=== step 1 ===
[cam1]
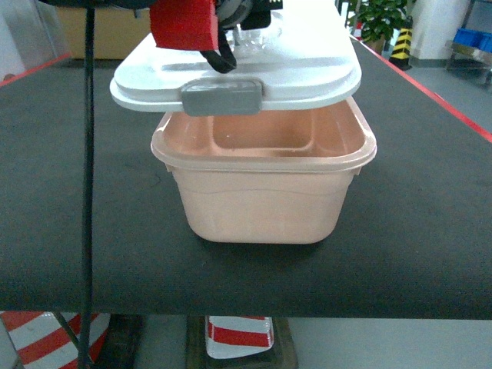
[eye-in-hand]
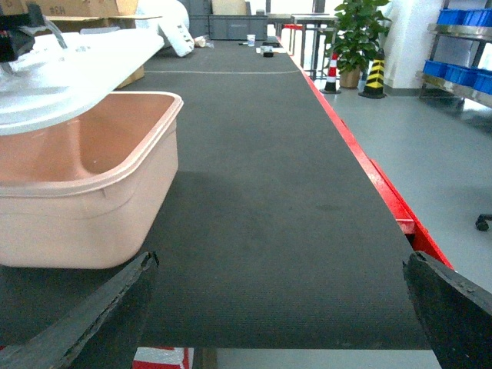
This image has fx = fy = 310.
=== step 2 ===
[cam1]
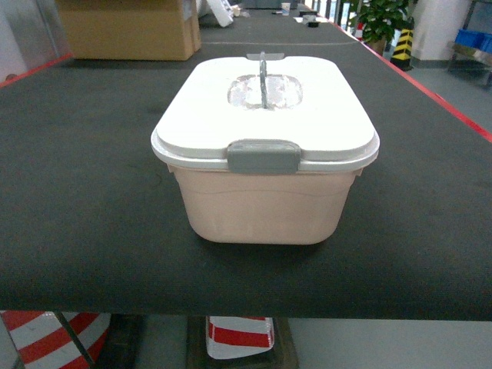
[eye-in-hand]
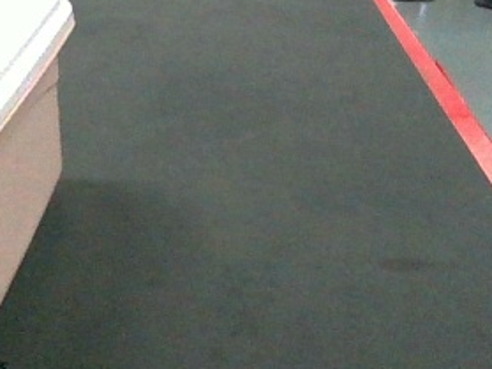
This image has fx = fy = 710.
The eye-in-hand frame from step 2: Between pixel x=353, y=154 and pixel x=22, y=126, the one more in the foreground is pixel x=22, y=126.
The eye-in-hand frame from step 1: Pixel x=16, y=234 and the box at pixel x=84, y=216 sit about 8.8 centimeters from each other.
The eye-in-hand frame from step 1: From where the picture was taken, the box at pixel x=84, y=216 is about 31.1 centimeters away.
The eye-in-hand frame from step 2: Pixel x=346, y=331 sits 43.6 centimeters from the camera.
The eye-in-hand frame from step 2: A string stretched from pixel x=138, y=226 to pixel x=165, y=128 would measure 19.4 centimeters.
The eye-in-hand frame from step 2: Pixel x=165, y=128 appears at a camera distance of 71.2 centimeters.
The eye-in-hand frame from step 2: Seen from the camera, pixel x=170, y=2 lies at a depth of 115.4 centimeters.
